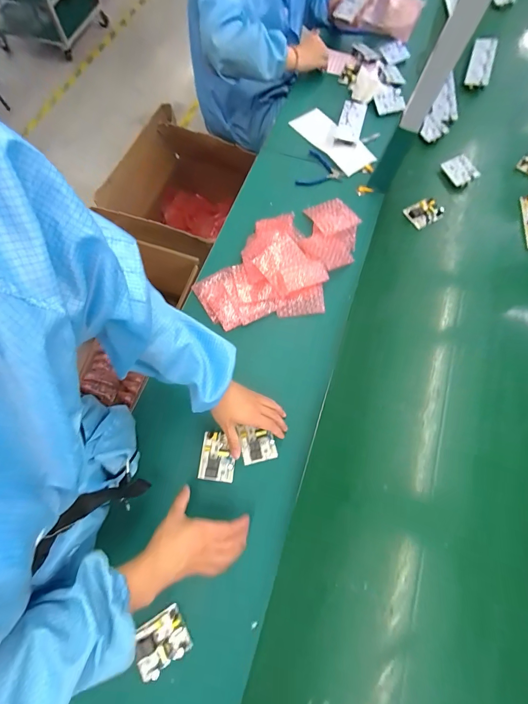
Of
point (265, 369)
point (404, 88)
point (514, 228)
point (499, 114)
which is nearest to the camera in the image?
point (265, 369)

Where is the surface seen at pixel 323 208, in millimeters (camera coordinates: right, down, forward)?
(146, -358, 784)

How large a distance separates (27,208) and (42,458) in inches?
8.29

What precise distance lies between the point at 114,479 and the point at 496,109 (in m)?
1.47

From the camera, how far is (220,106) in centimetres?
110.7

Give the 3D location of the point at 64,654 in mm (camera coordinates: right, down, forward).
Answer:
(-194, 292, 316)

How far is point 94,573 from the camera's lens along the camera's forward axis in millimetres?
366

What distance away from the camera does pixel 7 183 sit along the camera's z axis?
0.19m

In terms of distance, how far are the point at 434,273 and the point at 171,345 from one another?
0.72 meters

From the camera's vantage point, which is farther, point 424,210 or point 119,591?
point 424,210

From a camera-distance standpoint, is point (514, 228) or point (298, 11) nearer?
point (514, 228)

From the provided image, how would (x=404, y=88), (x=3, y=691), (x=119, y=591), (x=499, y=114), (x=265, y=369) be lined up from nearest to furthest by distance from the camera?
(x=3, y=691) < (x=119, y=591) < (x=265, y=369) < (x=404, y=88) < (x=499, y=114)

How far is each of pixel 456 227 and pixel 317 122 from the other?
1.586 feet

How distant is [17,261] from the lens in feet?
0.69

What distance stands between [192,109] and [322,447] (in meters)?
2.22

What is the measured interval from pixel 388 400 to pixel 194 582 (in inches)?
23.50

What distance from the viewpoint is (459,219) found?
33.38 inches

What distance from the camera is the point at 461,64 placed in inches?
41.77

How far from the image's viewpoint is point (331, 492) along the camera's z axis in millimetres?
716

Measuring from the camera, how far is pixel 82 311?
0.29 meters

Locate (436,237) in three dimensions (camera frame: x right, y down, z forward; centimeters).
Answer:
(43.2, -29.1, 81.8)

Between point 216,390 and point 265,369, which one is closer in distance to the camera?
point 216,390

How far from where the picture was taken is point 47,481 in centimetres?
29.7
